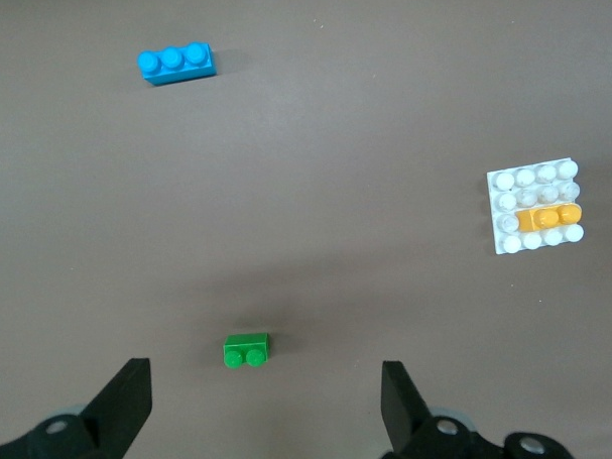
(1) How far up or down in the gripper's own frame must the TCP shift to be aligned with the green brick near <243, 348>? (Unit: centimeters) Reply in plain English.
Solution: The up/down offset of the green brick near <243, 348> from the tool axis, in the tool frame, is 15.5 cm down.
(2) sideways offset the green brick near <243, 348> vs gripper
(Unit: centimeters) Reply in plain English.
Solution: I need to move sideways to line up with the green brick near <243, 348>, and the move is 6.1 cm to the left.
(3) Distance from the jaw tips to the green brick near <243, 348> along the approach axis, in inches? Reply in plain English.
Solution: The approach depth from the fingertips to the green brick near <243, 348> is about 15.2 in.
